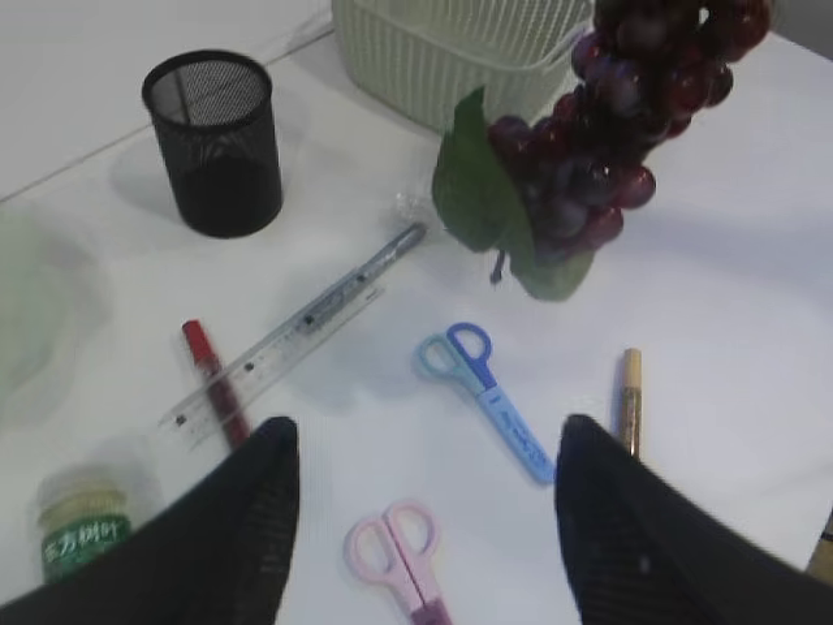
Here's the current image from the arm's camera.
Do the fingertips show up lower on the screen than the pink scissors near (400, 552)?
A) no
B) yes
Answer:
A
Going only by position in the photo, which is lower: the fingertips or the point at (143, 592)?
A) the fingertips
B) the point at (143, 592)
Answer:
B
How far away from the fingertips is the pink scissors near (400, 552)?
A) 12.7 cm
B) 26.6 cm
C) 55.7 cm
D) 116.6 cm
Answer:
B
